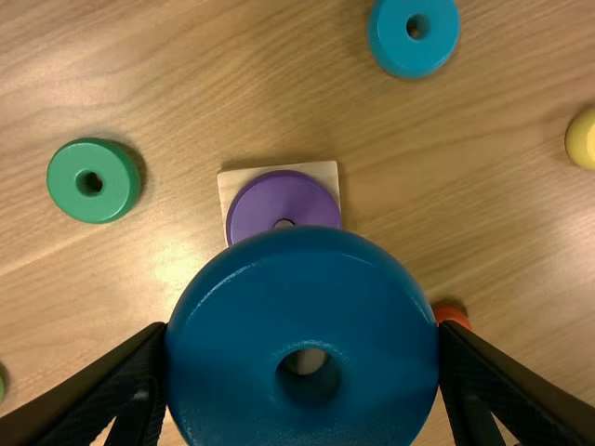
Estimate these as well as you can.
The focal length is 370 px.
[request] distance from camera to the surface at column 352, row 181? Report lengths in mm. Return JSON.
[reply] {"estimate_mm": 278}
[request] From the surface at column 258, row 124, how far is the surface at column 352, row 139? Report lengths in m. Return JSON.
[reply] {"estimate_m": 0.070}
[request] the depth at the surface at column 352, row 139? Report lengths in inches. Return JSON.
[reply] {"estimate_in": 10.7}
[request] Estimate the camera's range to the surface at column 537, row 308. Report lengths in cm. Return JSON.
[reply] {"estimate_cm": 31.9}
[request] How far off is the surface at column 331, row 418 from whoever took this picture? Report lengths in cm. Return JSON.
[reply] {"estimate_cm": 8.4}
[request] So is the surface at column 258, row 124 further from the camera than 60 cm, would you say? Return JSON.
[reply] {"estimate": false}
